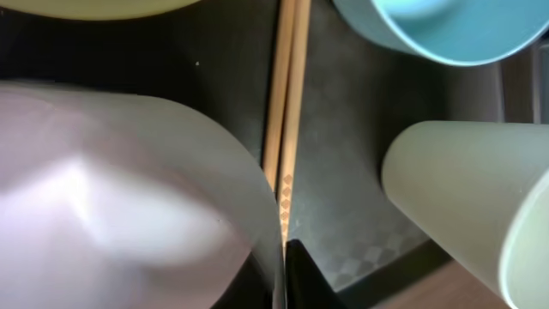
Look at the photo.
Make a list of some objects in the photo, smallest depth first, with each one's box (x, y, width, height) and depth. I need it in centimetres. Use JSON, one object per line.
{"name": "pale green cup", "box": [383, 122, 166, 187], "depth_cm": 10.3}
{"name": "light blue cup", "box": [334, 0, 215, 66], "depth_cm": 13.3}
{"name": "wooden chopstick", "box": [262, 0, 34, 191], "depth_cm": 13.4}
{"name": "wooden chopstick", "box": [278, 0, 33, 252], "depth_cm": 13.7}

